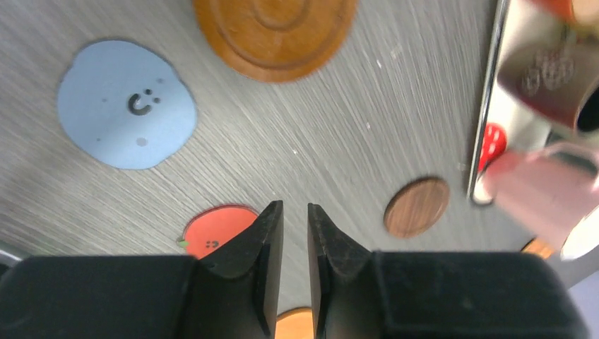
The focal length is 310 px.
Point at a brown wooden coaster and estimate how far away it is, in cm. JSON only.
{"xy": [275, 38], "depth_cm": 20.7}
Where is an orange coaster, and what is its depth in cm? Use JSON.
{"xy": [221, 222], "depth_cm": 28.1}
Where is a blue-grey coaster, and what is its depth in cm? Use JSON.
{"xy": [128, 116], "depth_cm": 20.7}
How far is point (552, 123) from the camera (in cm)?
26.0
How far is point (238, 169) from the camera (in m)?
0.260
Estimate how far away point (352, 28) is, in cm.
23.0
